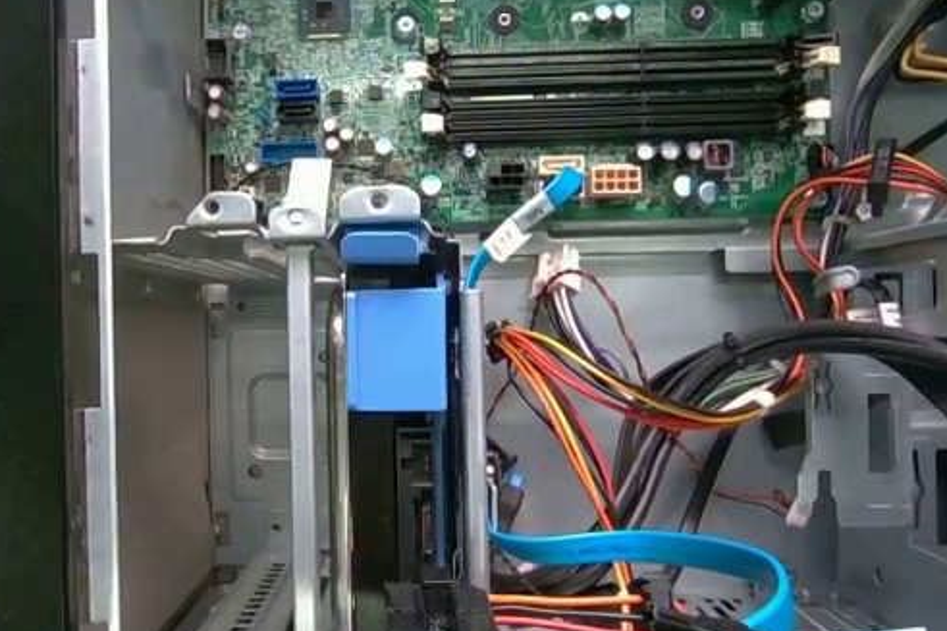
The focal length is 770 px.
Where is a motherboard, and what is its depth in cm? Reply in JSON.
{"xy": [458, 26], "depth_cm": 30.4}
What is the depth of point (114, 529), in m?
0.16
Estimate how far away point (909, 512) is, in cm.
25.2
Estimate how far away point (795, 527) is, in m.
0.31
